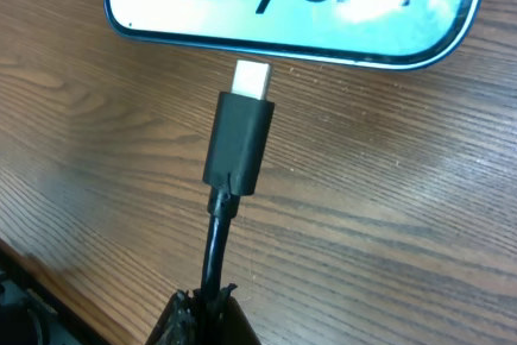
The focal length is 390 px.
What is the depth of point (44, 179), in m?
0.410
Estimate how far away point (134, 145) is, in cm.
35.0
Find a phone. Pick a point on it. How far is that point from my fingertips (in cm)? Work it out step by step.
Where the fingertips would meet: pixel (213, 314), depth ≈ 9.5 cm
Phone: pixel (364, 13), depth ≈ 6.5 cm
Ahead = object depth - fingertip depth = 6.5 - 9.5 = -3.0 cm
Right of the fingertips ≈ 2.6 cm
Down from the fingertips ≈ -6.2 cm
Total distance = √(ahead² + right² + down²) = √((-3.0)² + 2.6² + (-6.2)²) = 7.4 cm
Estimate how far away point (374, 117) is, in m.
0.249
